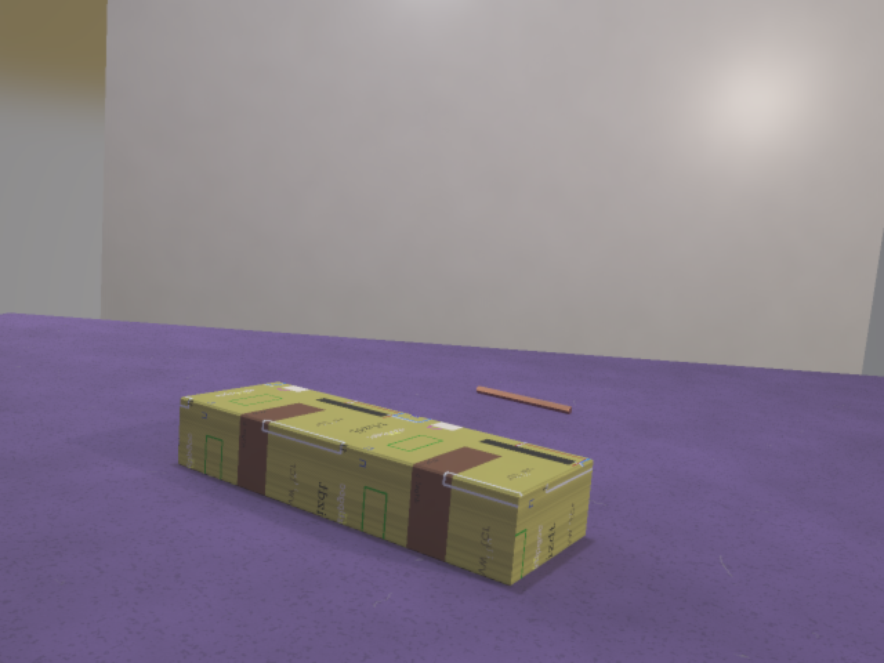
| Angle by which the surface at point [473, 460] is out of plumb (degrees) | 90° |
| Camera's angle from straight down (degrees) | 83° |
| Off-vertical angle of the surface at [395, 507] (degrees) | 0° |
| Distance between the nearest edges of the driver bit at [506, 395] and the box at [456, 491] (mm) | 190 millimetres |
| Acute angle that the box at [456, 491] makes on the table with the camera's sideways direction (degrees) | 35° |
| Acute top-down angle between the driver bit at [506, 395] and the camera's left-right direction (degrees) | 38° |
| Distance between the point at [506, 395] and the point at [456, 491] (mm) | 281 millimetres |
